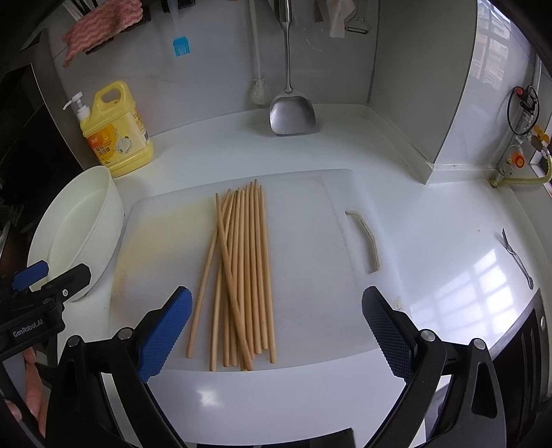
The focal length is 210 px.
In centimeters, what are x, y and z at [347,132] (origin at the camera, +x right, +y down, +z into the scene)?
(15.6, -23.0, 41.9)

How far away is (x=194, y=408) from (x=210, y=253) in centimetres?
18.9

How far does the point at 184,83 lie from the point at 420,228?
52.9 cm

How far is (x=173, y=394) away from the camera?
0.545 ft

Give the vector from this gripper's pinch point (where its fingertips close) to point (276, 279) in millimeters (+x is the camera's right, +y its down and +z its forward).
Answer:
(-3, 13, 107)

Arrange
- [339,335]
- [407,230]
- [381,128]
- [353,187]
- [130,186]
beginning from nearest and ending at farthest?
[339,335]
[407,230]
[353,187]
[130,186]
[381,128]

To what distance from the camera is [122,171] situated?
38.3 centimetres

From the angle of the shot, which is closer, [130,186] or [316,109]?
[130,186]

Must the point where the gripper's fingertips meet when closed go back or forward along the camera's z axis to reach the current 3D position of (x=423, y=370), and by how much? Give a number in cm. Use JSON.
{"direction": "back", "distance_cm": 8.2}

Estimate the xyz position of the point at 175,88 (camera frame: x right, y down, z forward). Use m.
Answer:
(-0.222, -0.320, 0.341)

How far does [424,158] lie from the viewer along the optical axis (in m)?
0.313

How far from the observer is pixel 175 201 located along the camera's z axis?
314mm

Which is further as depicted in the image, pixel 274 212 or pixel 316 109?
pixel 316 109

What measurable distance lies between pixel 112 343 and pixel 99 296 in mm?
289

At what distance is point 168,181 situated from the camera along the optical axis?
0.362 meters

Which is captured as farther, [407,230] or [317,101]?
[317,101]

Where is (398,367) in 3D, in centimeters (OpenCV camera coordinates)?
(4.9, 5.4, 6.3)

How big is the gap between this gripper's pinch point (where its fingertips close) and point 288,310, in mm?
98

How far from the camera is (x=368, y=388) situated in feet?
0.535

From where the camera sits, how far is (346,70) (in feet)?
1.194

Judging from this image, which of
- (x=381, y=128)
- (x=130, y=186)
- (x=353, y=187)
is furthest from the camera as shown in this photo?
(x=381, y=128)

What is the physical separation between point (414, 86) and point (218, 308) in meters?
0.495

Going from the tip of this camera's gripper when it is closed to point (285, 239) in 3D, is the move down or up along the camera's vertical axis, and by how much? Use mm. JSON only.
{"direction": "up", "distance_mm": 31}

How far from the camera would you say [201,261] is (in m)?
0.254

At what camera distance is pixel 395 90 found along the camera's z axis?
327mm

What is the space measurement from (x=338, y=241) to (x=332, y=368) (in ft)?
0.496

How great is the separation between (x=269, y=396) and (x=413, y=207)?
33.6 cm
